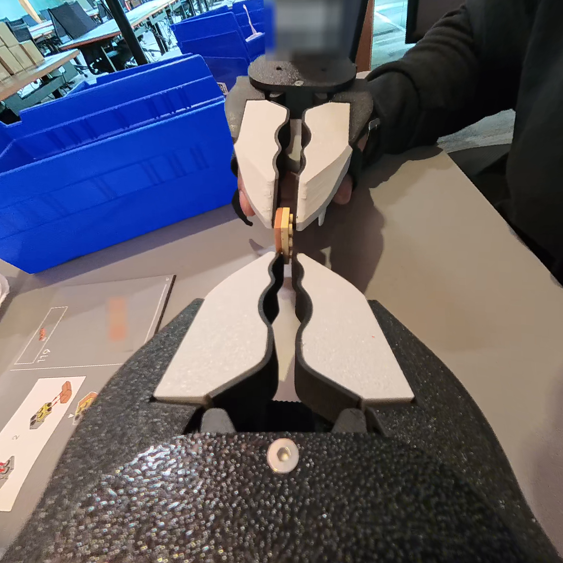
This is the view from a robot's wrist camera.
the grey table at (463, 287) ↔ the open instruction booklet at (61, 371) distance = 31 cm
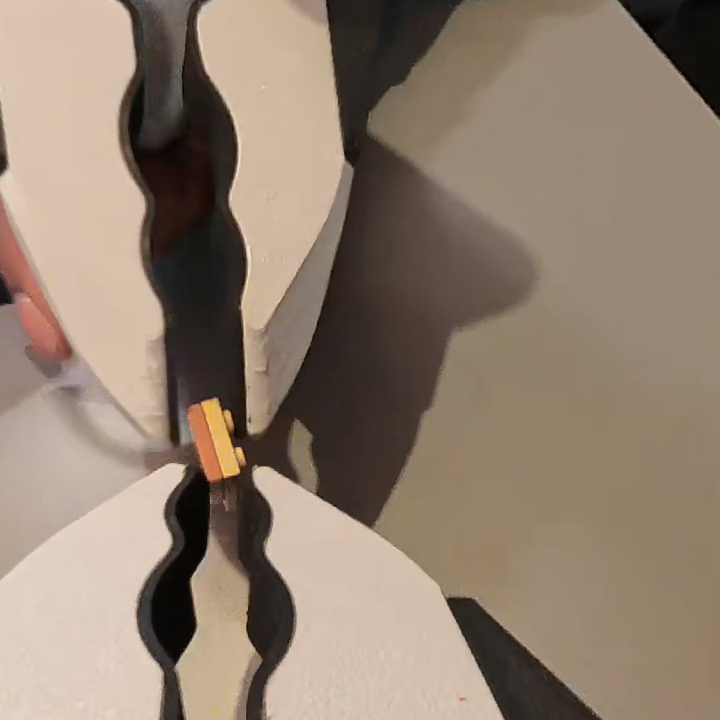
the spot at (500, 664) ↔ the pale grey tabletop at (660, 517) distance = 11 cm
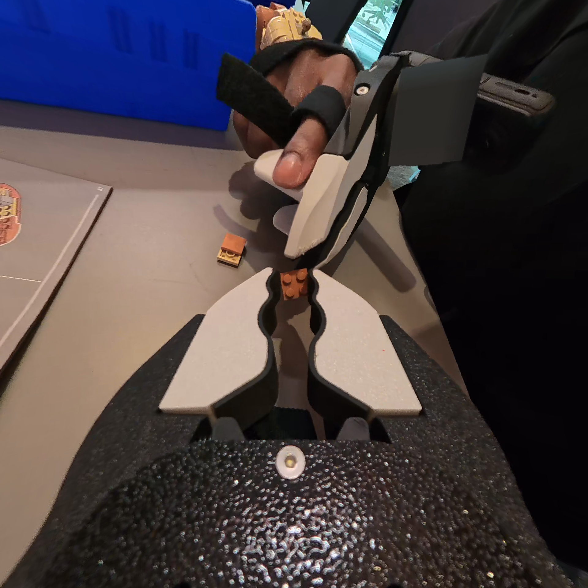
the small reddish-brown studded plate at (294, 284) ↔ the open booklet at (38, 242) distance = 15 cm
